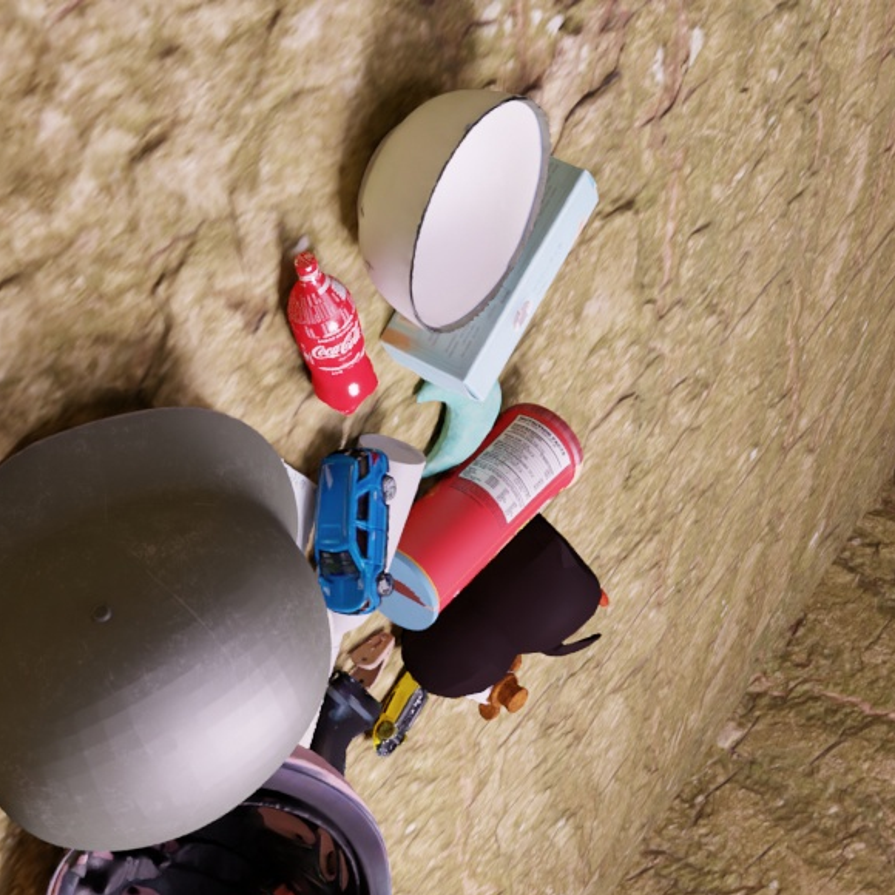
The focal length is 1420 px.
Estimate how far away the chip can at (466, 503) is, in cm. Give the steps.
Edges: (566, 422), (379, 611)
Actual span across the view ≈ 22.1 cm
Apparent span = √((566 − 379)² + (611 − 422)²) = 266 px
Depth = focal length × actual span ÷ apparent span = 1420 × 22.1 ÷ 266 = 118.0 cm
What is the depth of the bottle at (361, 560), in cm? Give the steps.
Edges: (390, 437), (333, 658)
Actual span across the view ≈ 17.3 cm
Apparent span = √((390 − 333)² + (658 − 437)²) = 228 px
Depth = focal length × actual span ÷ apparent span = 1420 × 17.3 ÷ 228 = 107.7 cm
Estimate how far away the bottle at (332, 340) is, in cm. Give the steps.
Edges: (296, 247), (357, 409)
Actual span across the view ≈ 10.9 cm
Apparent span = √((357 − 296)² + (409 − 247)²) = 173 px
Depth = focal length × actual span ÷ apparent span = 1420 × 10.9 ÷ 173 = 89.5 cm
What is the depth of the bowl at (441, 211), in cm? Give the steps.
Edges: (448, 92), (448, 331)
Actual span across the view ≈ 15.1 cm
Apparent span = 331 − 92 = 239 px
Depth = focal length × actual span ÷ apparent span = 1420 × 15.1 ÷ 239 = 89.7 cm
